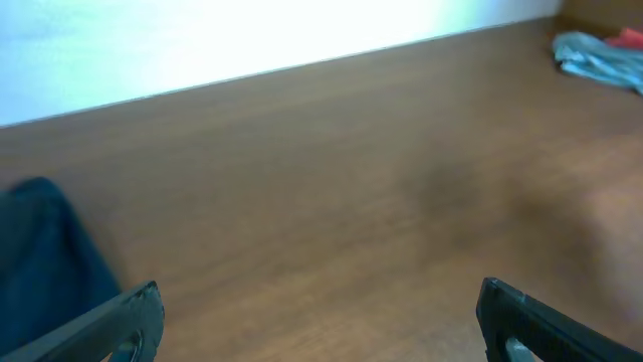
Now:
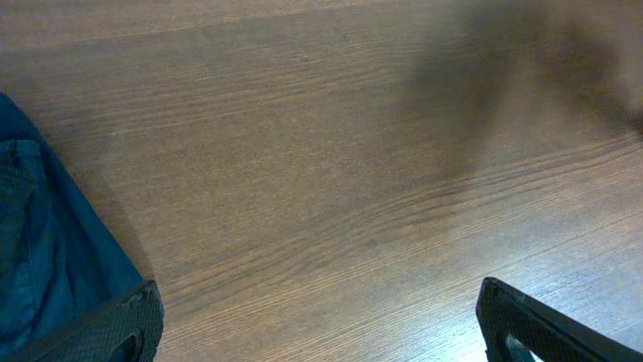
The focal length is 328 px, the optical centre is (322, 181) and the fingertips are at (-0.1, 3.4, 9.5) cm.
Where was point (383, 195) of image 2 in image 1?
[370, 219]
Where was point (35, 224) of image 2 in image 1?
[32, 244]
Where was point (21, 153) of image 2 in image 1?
[41, 196]
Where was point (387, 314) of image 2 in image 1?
[372, 313]
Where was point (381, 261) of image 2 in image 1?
[363, 266]
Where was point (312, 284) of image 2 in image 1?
[291, 284]
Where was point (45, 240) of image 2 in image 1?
[36, 259]
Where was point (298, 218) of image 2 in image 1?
[281, 234]
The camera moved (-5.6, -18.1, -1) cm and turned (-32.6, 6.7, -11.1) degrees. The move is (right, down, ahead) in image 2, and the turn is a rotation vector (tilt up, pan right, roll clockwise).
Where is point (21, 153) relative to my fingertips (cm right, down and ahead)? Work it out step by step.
Same point in image 1: (41, 196)
Lens distortion: small
Without the rotation = (41, 196) rotated by (32.6, -6.7, 11.1) degrees = (-88, -108)
Parallax in y = -108 - 153 = -261 px
Pixels from centre = -108 - 181 = -289 px
Depth = (focal length × move down - pixels from centre × move ahead) / parallax = (328 × (-18.1) - (-289) × (-1)) / (-261) = (-5936.8 - 289) / (-261) = -6225.8 / (-261) = 23.9 cm
Right of the camera ≈ -22.3 cm
Down from the camera ≈ -2.1 cm
From the fingertips = (right, down, depth) - fingertips = (-22.3, -2.1, 23.9) - (-0.1, 3.4, 9.5) = (-22.2, -5.5, 14.4) cm
Is that point where the fingertips would close? no
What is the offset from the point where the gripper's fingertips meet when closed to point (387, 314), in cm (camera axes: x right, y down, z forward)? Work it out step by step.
Same point in image 1: (372, 313)
Lens distortion: small
Without the rotation = (372, 313) rotated by (32.6, -6.7, 11.1) degrees = (324, 123)
Parallax in y = 123 - 314 = -191 px
Pixels from centre = 123 - 181 = -58 px
Depth = (focal length × move down - pixels from centre × move ahead) / parallax = (328 × (-18.1) - (-58) × (-1)) / (-191) = (-5936.8 - 58) / (-191) = -5994.8 / (-191) = 31.4 cm
Right of the camera = (x - centre x) × depth / focal length = (387 - 322) × 31.4 / 328 = 6.2 cm
Down from the camera = (y - centre y) × depth / focal length = (314 - 181) × 31.4 / 328 = 12.7 cm
From the fingertips = (right, down, depth) - fingertips = (6.2, 12.7, 31.4) - (-0.1, 3.4, 9.5) = (6.3, 9.3, 21.9) cm
Is that point where the fingertips would close? no
